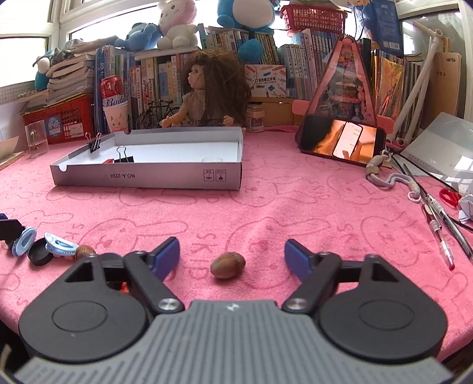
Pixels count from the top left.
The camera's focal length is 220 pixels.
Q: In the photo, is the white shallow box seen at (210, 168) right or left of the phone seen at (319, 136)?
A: Left.
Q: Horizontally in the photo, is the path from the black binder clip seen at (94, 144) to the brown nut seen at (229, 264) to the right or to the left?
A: Right.
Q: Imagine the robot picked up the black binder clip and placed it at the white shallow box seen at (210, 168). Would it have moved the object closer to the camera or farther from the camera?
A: Closer.
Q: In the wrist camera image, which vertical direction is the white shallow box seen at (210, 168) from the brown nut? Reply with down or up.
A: Up.
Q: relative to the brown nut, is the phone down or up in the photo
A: Up.
